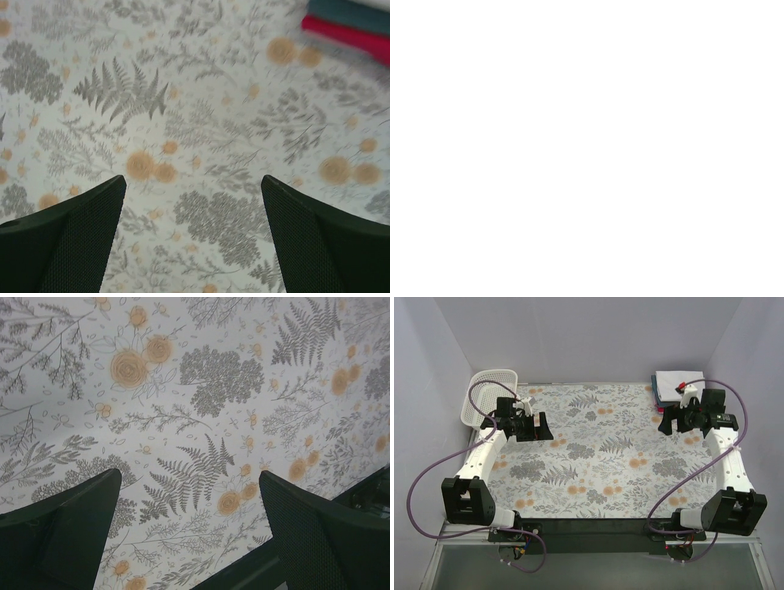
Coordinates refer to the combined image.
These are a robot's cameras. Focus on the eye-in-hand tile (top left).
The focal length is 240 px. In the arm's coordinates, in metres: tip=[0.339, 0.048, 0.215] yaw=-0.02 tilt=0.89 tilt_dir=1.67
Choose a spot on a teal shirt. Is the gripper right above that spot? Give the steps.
Teal shirt: at (350, 13)
Where the gripper would land: (215, 164)
Error right in the picture: about 0.148 m
Error up in the picture: about 0.163 m
Picture right, in the arm's axes = (cos(yaw), sin(yaw)) = (cos(-0.02), sin(-0.02)) = (1.000, -0.020)
Picture up, in the arm's axes = (-sin(yaw), cos(yaw)) = (0.020, 1.000)
Move = error right * picture right + error up * picture up = 0.148 * (1.000, -0.020) + 0.163 * (0.020, 1.000) = (0.151, 0.160) m
Goal = tip + move = (0.339, 0.048) + (0.151, 0.160) = (0.490, 0.208) m
Distance to move = sqrt(0.151^2 + 0.160^2) = 0.220 m
Lined up (within 0.02 m)? 0.220 >= 0.02, so no
